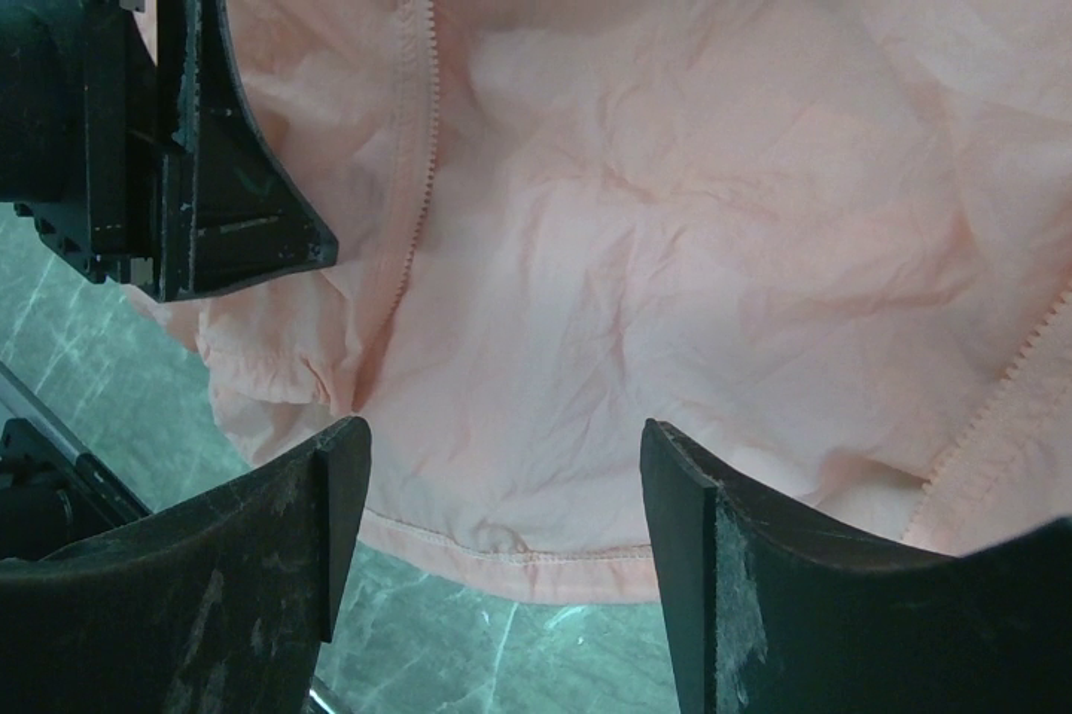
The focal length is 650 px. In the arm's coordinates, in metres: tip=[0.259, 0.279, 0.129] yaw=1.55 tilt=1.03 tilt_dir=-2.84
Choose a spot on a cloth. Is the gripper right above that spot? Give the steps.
Cloth: at (734, 219)
Spot straight below the gripper: (635, 424)
Error right in the picture: about 0.038 m
Error up in the picture: about 0.067 m
Picture right, in the arm's axes = (cos(yaw), sin(yaw)) = (cos(1.55), sin(1.55)) = (0.021, 1.000)
Picture up, in the arm's axes = (-sin(yaw), cos(yaw)) = (-1.000, 0.021)
Move = error right * picture right + error up * picture up = 0.038 * (0.021, 1.000) + 0.067 * (-1.000, 0.021) = (-0.066, 0.039) m
New position = tip + move = (0.259, 0.279) + (-0.066, 0.039) = (0.193, 0.318) m
Length of the move = sqrt((-0.066)^2 + 0.039^2) = 0.077 m
Lined up (within 0.02 m)? 0.077 >= 0.02, so no
